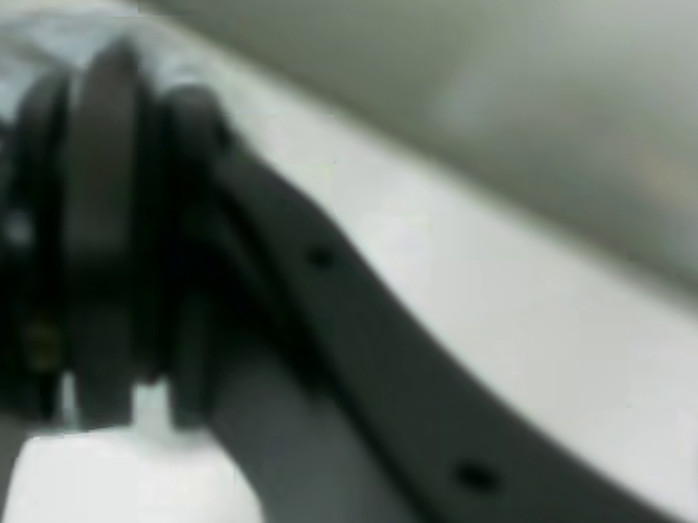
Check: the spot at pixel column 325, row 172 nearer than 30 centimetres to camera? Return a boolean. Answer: False
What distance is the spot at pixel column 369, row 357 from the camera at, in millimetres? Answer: 74 millimetres.
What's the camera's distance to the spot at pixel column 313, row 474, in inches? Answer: 3.0 inches.
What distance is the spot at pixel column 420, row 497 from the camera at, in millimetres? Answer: 62 millimetres.
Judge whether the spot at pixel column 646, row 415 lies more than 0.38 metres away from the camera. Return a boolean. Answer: True
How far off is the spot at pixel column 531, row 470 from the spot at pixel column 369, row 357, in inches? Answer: 0.6 inches.
